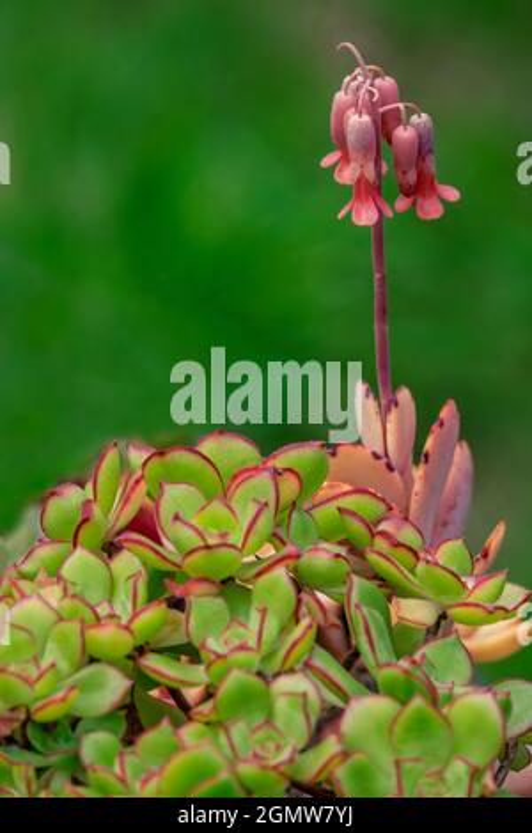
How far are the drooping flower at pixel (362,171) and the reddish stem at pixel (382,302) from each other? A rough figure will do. ~4 cm
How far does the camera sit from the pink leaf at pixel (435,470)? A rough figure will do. That's 78 cm.
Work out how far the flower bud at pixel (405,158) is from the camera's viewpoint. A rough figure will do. It's about 82 cm away.
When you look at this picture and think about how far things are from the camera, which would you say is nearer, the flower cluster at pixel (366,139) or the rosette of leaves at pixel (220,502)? The rosette of leaves is closer.
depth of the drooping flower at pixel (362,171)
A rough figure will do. I'd estimate 81 cm.
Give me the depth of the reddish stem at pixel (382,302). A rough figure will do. It's roughly 81 cm from the lens.
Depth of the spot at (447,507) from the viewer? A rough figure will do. It's about 79 cm away.
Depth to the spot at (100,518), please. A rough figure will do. It's 69 cm away.
